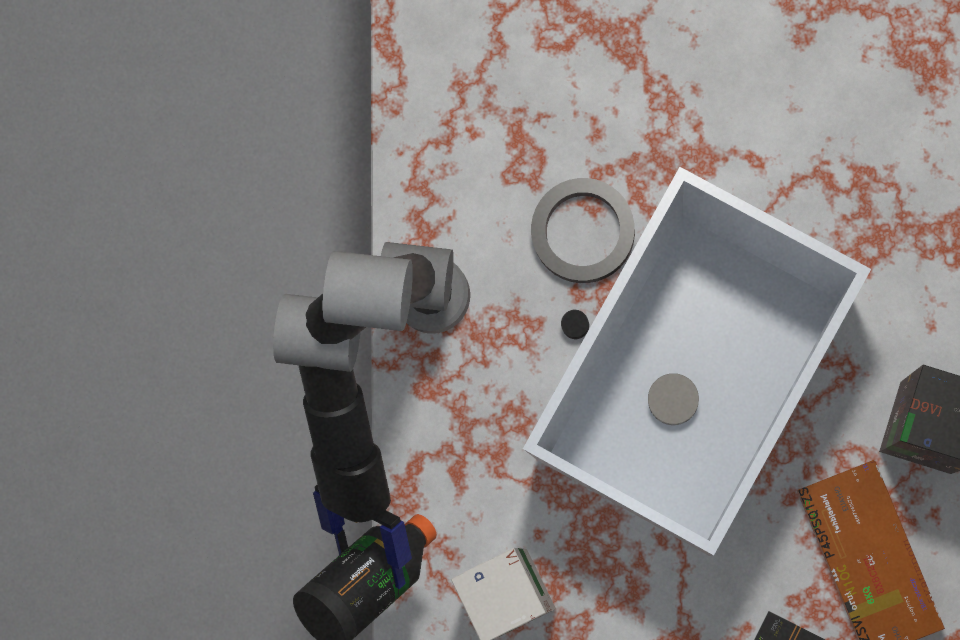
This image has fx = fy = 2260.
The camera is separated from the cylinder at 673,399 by 7.5 ft.
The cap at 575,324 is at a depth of 7.5 ft.
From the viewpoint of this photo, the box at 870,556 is 7.3 ft away.
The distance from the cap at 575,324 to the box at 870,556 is 1.2 ft.
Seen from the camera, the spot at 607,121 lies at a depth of 7.7 ft.
